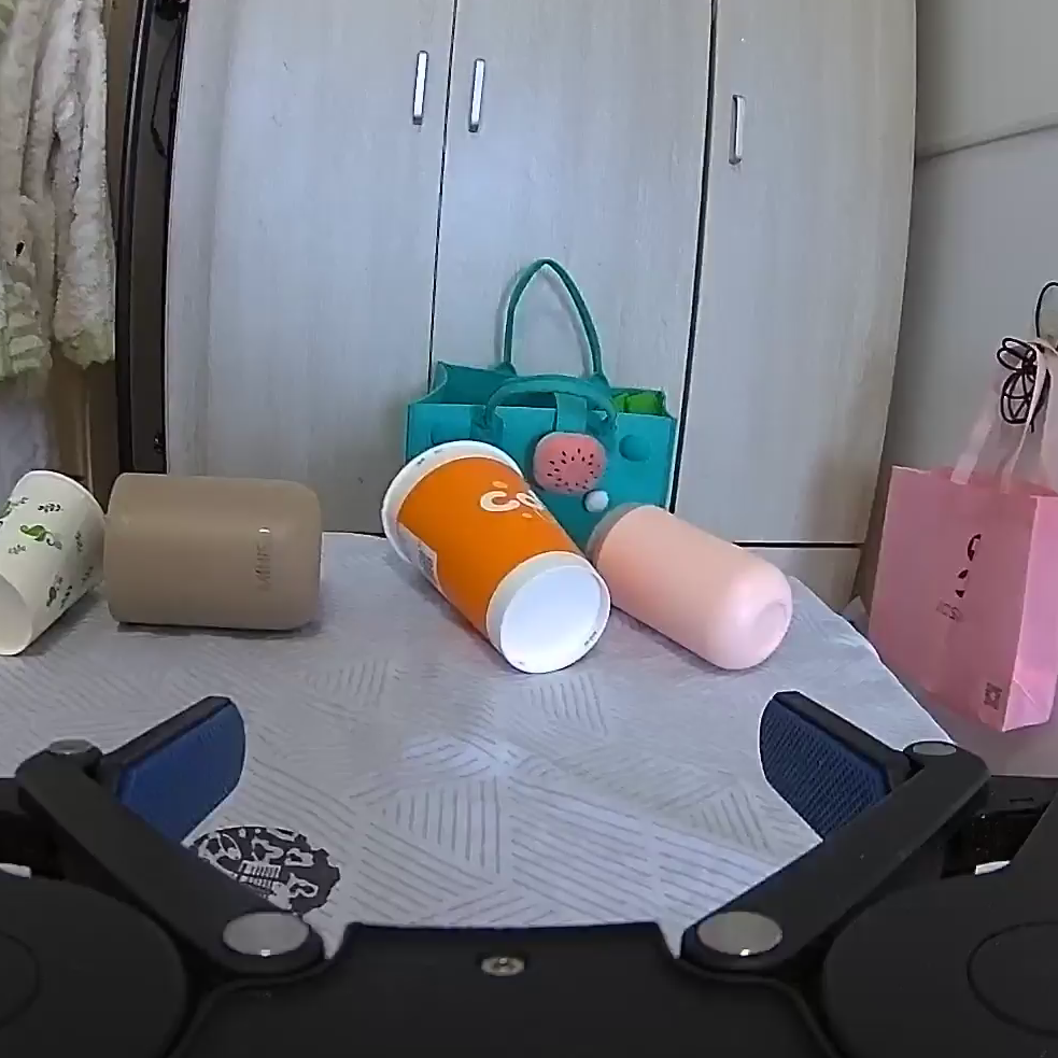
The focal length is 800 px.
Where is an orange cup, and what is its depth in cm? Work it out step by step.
Position in the image: (463, 516)
Edges: (444, 598), (553, 516)
Size in the image = sqrt((553 - 444)**2 + (598 - 516)**2) = 136 px
True size ~ 6.9 cm
Distance from the camera = focal length * true size / size in the image = 800 * 6.9 / 136 = 40.6 cm
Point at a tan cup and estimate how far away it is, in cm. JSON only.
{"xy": [199, 550], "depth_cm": 35.2}
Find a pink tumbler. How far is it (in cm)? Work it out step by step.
Position in the image: (707, 594)
Edges: (660, 632), (715, 537)
Size in the image = sqrt((715 - 660)**2 + (632 - 537)**2) = 110 px
True size ~ 5.7 cm
Distance from the camera = focal length * true size / size in the image = 800 * 5.7 / 110 = 41.5 cm
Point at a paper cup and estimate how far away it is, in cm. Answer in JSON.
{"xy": [32, 565], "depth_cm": 32.9}
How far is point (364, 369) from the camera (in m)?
1.013
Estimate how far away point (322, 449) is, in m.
1.038
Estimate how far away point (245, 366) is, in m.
0.992
